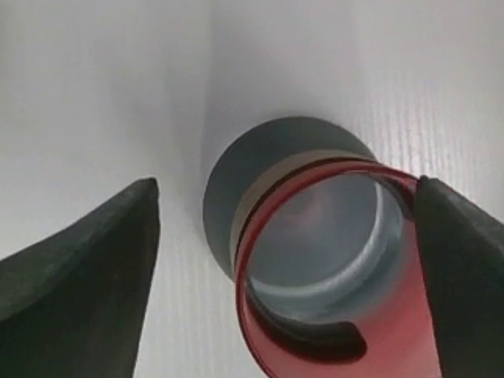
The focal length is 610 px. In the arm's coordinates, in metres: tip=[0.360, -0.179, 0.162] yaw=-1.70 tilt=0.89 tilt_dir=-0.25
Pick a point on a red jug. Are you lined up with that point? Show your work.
Red jug: at (328, 289)
Where the gripper would land, going straight down: (267, 178)
Error right in the image ≈ 0.041 m
Error up in the image ≈ -0.065 m
Image right, in the arm's axes = (cos(yaw), sin(yaw)) = (cos(-1.70), sin(-1.70)) = (-0.129, -0.992)
Image up, in the arm's axes = (-sin(yaw), cos(yaw)) = (0.992, -0.129)
Move = error right × image right + error up × image up = 0.041 × (-0.129, -0.992) + (-0.065) × (0.992, -0.129) = (-0.070, -0.032) m
New position = tip + move = (0.360, -0.179) + (-0.070, -0.032) = (0.290, -0.211) m
Distance to move = √((-0.070)² + (-0.032)²) = 0.077 m
Lined up (within 0.02 m)? 0.077 ≥ 0.02, so no
